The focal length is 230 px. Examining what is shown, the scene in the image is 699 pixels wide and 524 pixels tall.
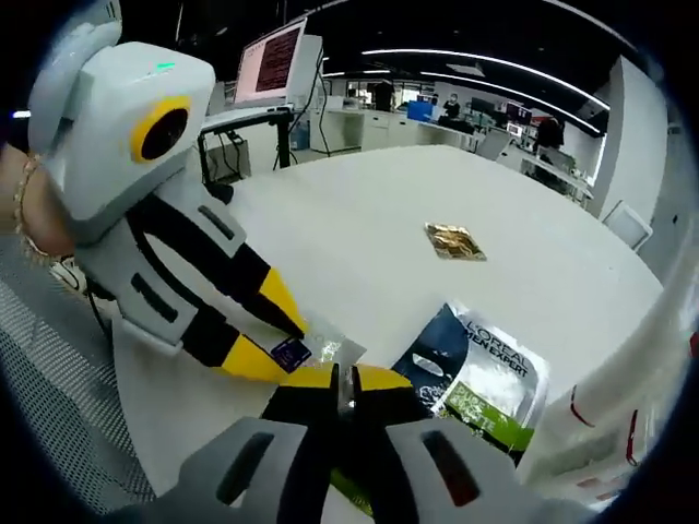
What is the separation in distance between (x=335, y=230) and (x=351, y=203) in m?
0.078

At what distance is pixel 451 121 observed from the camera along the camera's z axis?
78.94 inches

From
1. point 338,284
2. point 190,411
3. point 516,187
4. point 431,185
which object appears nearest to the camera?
point 190,411

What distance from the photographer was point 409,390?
7.9 cm

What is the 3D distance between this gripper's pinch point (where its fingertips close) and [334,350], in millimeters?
25

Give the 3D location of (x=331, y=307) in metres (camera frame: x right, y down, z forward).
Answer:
(-0.011, 0.034, 0.176)

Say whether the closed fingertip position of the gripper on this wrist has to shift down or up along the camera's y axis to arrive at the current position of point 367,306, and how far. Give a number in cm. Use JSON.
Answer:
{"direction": "up", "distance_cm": 2.2}

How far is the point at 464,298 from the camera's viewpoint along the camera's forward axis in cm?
18.5

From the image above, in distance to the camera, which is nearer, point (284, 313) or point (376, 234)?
point (284, 313)

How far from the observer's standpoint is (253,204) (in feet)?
1.032

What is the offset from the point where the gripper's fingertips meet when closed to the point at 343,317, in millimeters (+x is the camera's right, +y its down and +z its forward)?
(-13, -15, 41)

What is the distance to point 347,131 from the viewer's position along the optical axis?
130.29 inches

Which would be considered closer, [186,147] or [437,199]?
[186,147]

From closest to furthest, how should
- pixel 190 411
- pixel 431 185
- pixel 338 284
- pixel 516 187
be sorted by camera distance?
pixel 190 411
pixel 338 284
pixel 431 185
pixel 516 187

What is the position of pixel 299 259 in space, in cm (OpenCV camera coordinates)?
(-4.5, -0.4, 22.0)

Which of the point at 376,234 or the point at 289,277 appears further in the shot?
the point at 376,234

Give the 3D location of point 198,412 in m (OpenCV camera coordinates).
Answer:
(-0.093, 0.093, 0.100)

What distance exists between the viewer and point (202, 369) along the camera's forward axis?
0.407 ft

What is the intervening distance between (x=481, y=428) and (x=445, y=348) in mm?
64

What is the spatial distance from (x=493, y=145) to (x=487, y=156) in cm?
13.6

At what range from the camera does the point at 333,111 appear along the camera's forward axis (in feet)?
9.697

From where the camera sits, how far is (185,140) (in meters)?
0.066

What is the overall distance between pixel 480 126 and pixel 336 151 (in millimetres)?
3314

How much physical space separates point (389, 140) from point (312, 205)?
255.2cm

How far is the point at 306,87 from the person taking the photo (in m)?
3.044

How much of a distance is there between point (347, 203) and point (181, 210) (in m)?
0.247

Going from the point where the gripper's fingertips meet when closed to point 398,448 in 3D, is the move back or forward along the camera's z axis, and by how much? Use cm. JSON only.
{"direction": "back", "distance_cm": 8.1}
